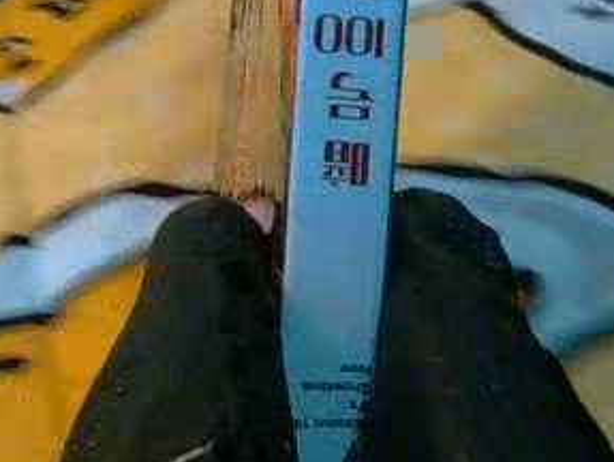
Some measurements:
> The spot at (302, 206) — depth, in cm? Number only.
7.3
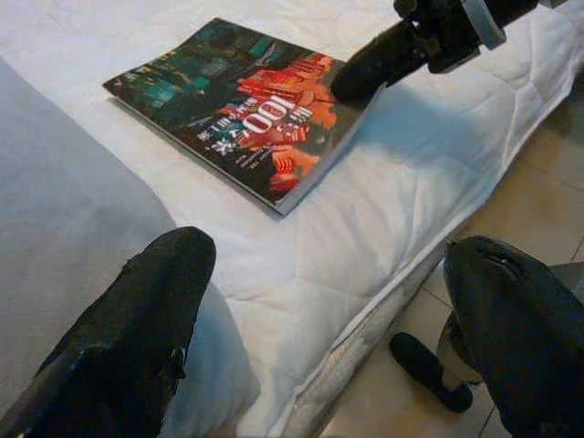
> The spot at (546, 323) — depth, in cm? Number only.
6.6
